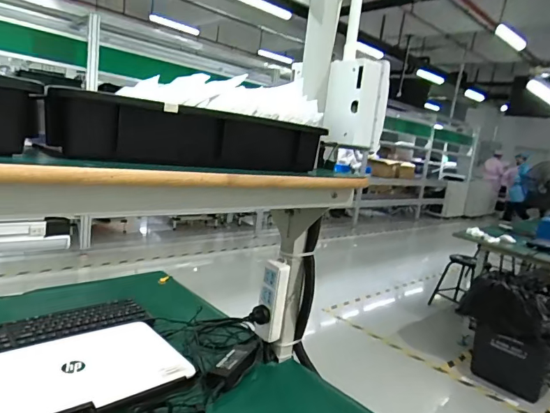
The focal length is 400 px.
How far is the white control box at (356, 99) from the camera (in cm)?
80.2
